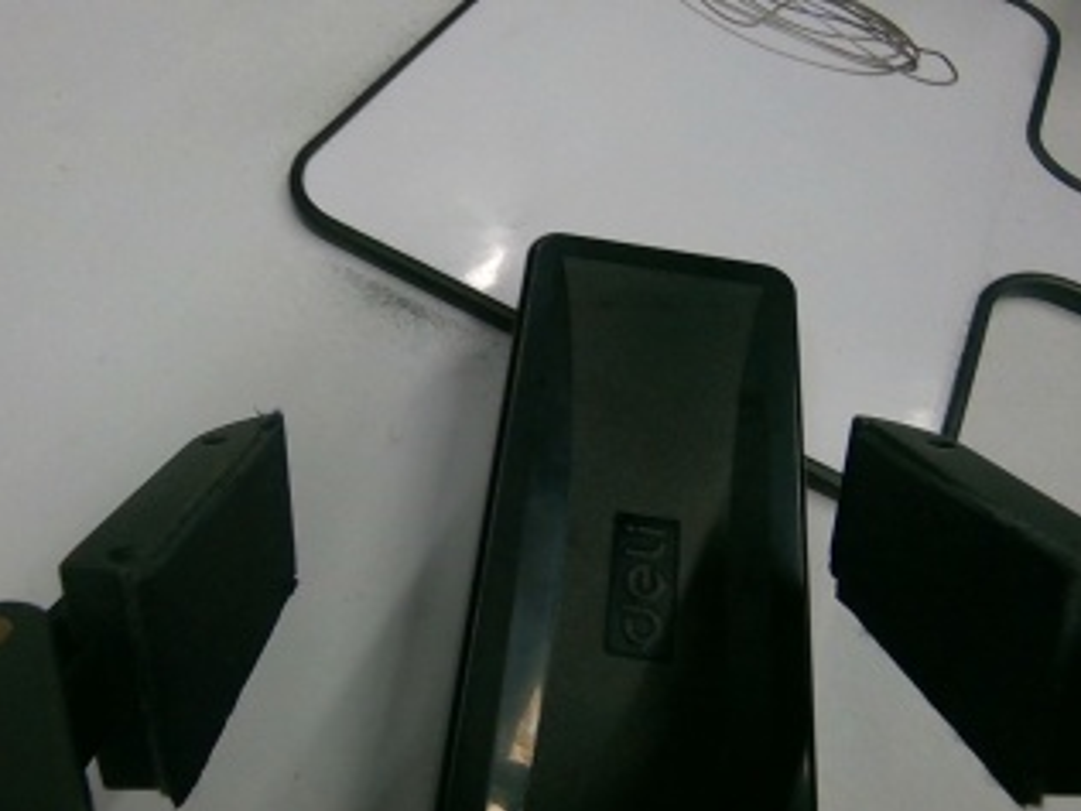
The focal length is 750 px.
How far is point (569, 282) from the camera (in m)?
0.116
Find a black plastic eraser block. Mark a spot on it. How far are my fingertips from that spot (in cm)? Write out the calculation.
Where the fingertips would meet: pixel (563, 460), depth ≈ 11.4 cm
Black plastic eraser block: pixel (634, 703), depth ≈ 8.7 cm
Forward = object depth − fingertip depth = 8.7 − 11.4 = -2.7 cm
Right of the fingertips ≈ 0.6 cm
Down from the fingertips ≈ 2.7 cm
Straight-line distance = √(forward² + right² + down²) = √((-2.7)² + 0.6² + 2.7²) = 3.9 cm
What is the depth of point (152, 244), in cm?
17.2
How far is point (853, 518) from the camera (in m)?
0.094
